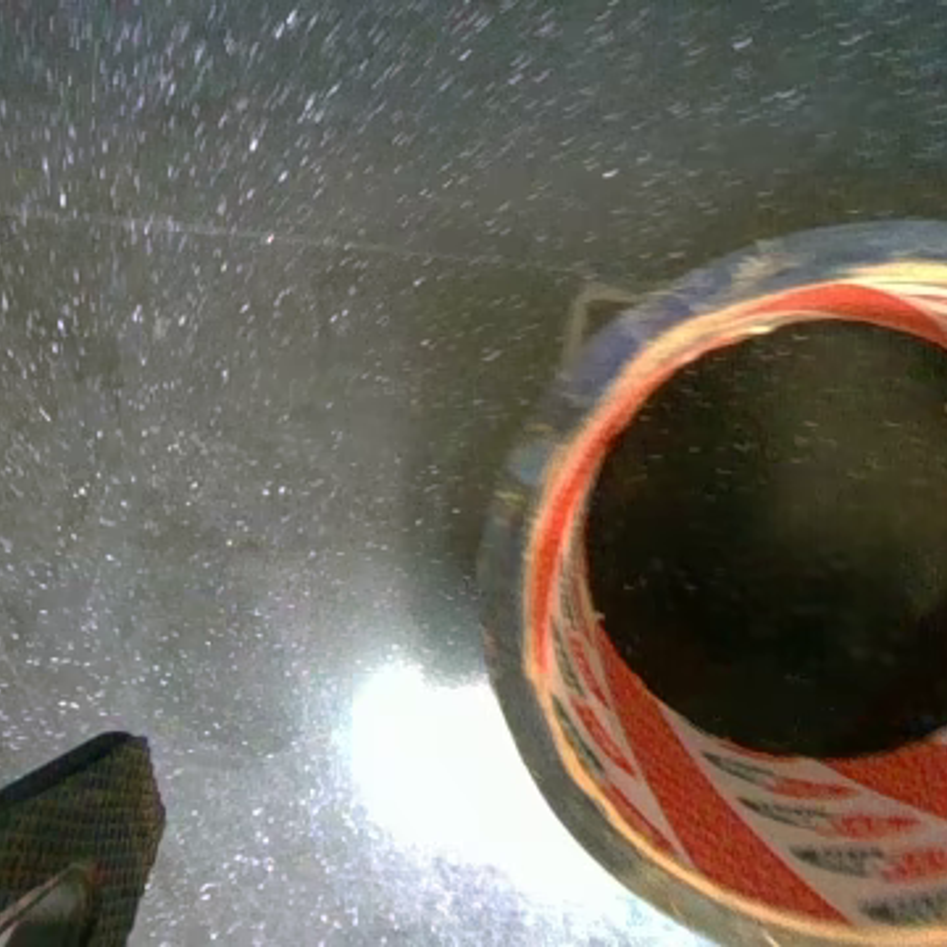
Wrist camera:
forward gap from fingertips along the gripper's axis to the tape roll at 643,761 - 1.5 centimeters
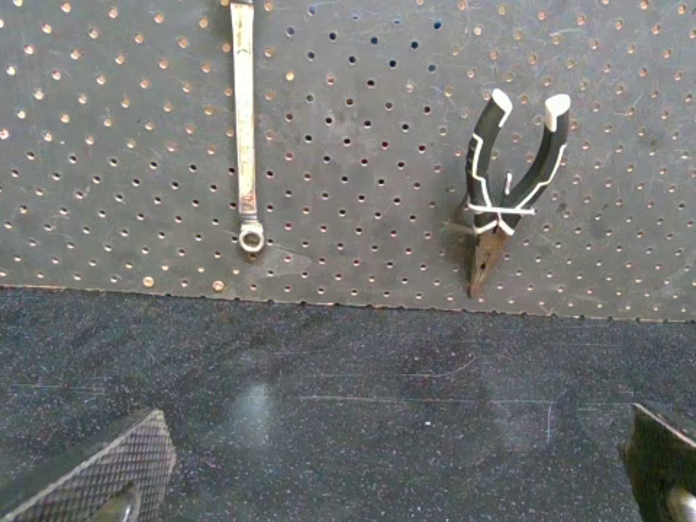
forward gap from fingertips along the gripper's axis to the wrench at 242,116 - 24.8 centimeters
